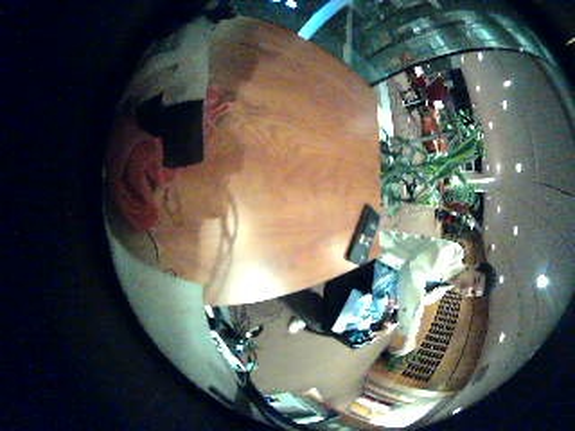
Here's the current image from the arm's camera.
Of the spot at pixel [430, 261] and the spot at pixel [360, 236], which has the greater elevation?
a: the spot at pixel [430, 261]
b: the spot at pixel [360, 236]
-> a: the spot at pixel [430, 261]
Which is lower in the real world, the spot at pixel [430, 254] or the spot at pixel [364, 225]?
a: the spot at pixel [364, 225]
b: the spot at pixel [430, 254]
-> a: the spot at pixel [364, 225]
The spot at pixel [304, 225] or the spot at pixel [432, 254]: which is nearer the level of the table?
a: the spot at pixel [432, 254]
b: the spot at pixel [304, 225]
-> b: the spot at pixel [304, 225]
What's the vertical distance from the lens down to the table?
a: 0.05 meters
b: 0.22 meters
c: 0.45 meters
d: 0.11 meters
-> b: 0.22 meters
